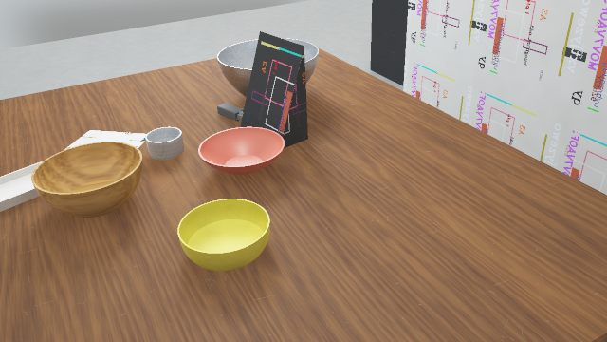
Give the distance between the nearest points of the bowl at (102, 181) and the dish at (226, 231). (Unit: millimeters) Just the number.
72
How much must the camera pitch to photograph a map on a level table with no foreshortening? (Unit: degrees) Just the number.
60
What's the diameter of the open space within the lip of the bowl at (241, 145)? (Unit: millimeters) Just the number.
86
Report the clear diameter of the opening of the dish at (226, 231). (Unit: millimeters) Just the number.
73
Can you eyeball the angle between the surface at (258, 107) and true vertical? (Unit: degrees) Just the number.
20
